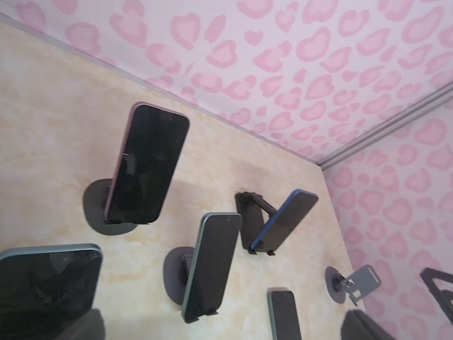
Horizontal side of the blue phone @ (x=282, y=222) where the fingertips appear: left
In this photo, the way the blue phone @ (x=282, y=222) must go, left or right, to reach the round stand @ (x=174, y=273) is left.
